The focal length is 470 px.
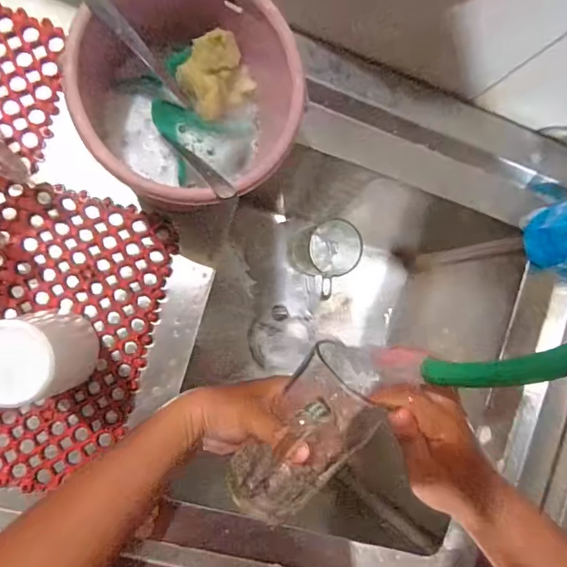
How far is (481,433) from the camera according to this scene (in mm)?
565

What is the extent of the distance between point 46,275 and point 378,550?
47.3cm

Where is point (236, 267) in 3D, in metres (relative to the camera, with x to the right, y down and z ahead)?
(-0.084, -0.025, 0.806)

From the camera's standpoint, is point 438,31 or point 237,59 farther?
point 438,31

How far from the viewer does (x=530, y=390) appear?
0.567 metres

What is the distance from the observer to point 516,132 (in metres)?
0.571

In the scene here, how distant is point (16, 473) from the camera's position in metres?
0.420

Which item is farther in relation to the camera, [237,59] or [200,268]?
[200,268]

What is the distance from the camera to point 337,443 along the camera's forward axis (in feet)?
1.425

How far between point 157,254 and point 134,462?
208 millimetres

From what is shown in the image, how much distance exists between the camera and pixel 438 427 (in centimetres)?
38.7

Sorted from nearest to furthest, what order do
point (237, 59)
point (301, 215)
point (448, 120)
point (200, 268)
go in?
point (237, 59) < point (200, 268) < point (448, 120) < point (301, 215)

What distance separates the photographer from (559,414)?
58.2cm

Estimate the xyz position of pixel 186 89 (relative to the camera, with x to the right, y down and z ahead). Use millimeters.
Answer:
(-87, -166, 417)

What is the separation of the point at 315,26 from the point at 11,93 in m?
0.308

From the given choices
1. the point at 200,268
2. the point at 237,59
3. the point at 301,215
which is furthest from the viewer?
the point at 301,215

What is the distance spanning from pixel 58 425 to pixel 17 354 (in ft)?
0.576

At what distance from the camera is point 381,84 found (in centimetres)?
53.7

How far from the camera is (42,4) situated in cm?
45.4

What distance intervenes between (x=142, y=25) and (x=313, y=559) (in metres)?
0.544

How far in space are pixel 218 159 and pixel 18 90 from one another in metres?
0.207

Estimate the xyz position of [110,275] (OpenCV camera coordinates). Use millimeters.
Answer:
(-176, -7, 458)
